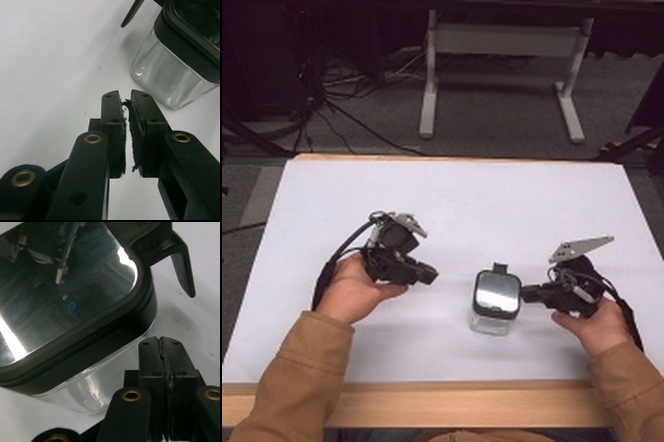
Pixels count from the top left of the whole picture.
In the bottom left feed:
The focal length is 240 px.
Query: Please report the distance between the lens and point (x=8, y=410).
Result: 17.9 cm
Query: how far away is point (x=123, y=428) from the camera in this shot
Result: 5.7 cm
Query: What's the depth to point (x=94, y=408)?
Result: 15.1 cm
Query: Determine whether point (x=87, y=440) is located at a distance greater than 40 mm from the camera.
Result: yes
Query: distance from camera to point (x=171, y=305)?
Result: 17.6 cm
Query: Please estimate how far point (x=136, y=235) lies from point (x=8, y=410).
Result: 15.1 cm
